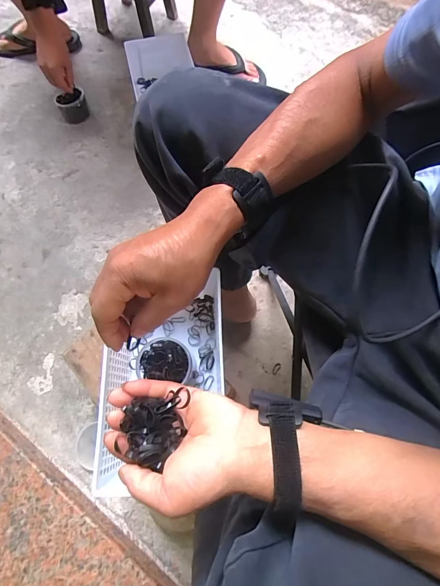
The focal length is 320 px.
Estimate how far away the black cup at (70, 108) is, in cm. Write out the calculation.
Endpoints: (67, 92), (80, 123)
Actual size ≈ 9.4 cm
Size in pixels = √((80 − 67)² + (123 − 92)²) = 34 px
Depth = focal length × actual size / size in pixels = 320 × 9.4 / 34 = 88.5 cm
